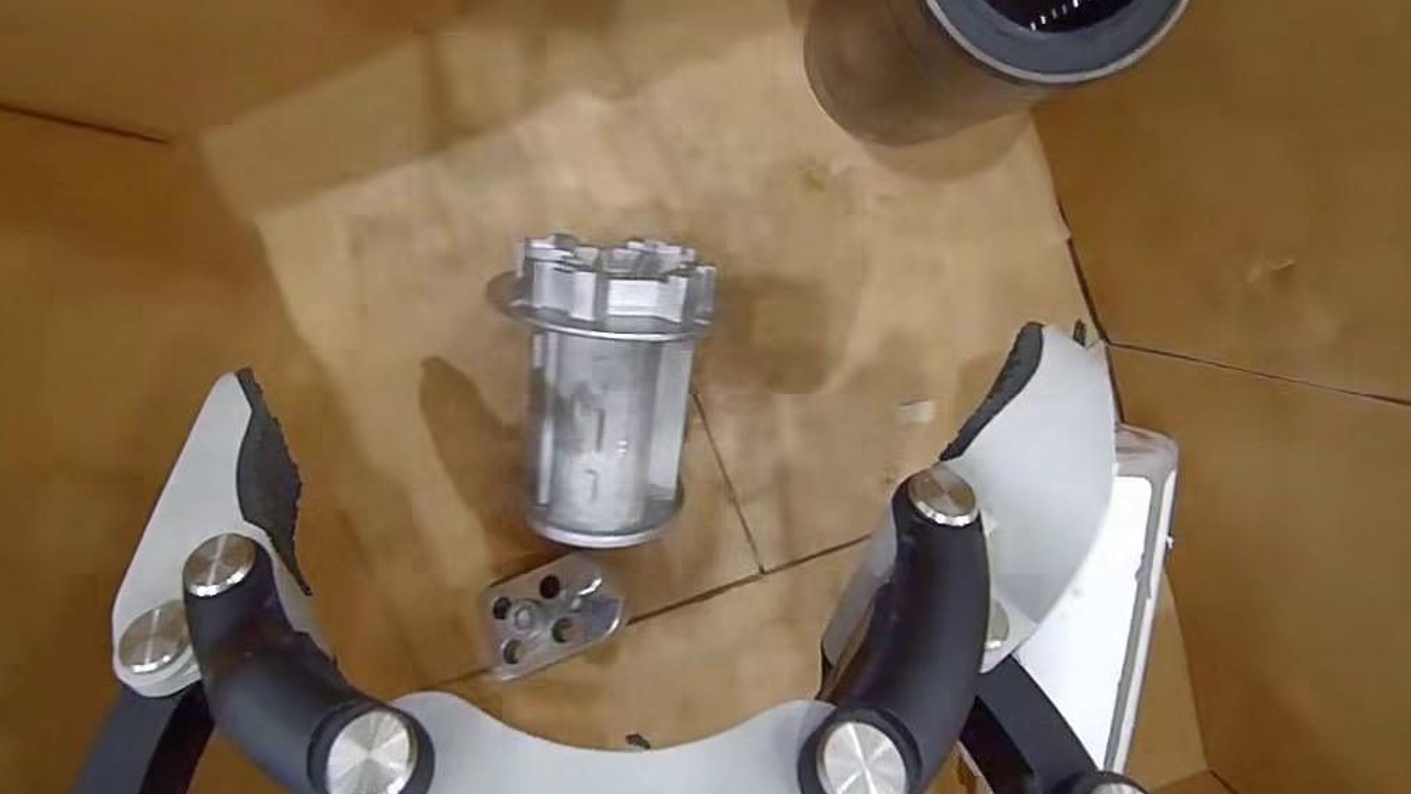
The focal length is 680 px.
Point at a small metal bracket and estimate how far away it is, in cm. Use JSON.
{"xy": [565, 606], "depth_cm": 17.9}
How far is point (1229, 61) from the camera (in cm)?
11.2
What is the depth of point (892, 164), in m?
0.179
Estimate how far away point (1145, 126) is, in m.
0.137
